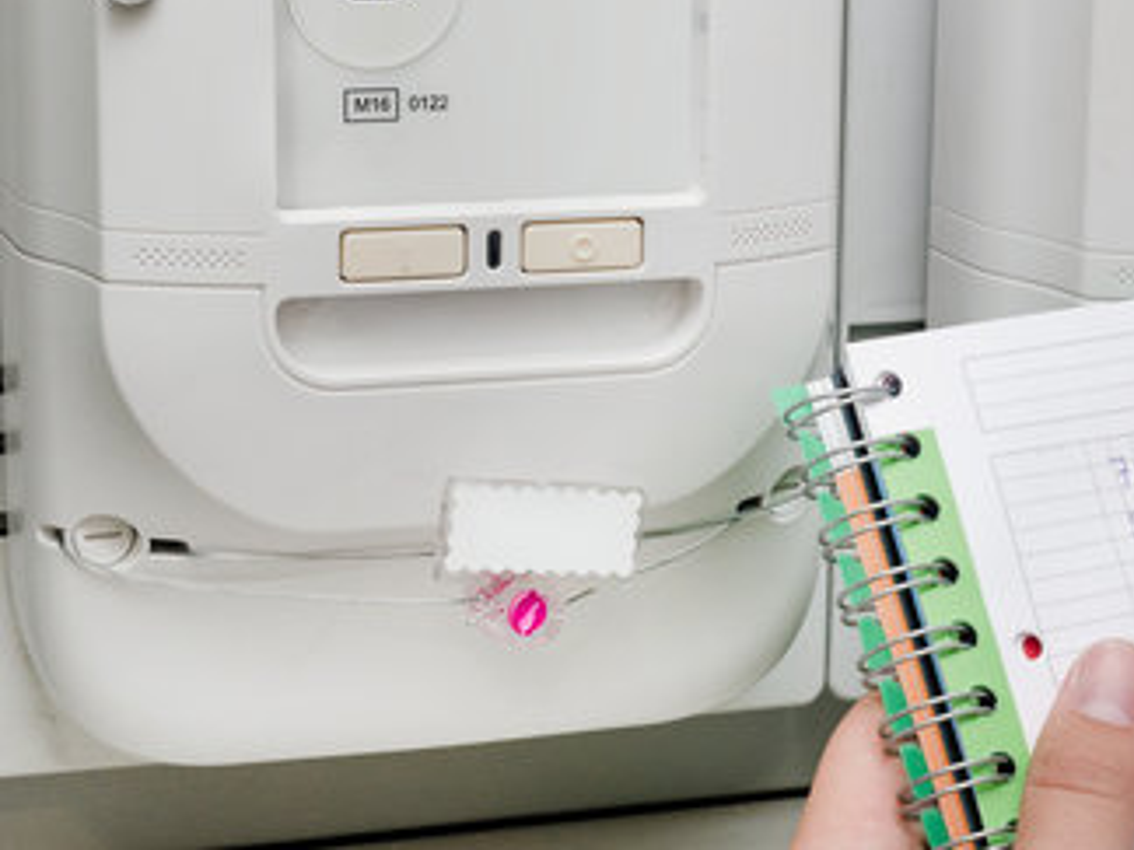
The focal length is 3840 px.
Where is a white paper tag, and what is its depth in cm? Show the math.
Pixel: (540, 529)
Edge pixels: (442, 526), (638, 533)
Apparent size = √((638 − 442)² + (533 − 526)²) = 196 px
True size ≈ 4.2 cm
Distance = focal length × true size / apparent size = 3840 × 4.2 / 196 = 82.3 cm
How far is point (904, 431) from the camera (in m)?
0.751
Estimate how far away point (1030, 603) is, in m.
0.739
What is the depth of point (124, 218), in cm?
79.1
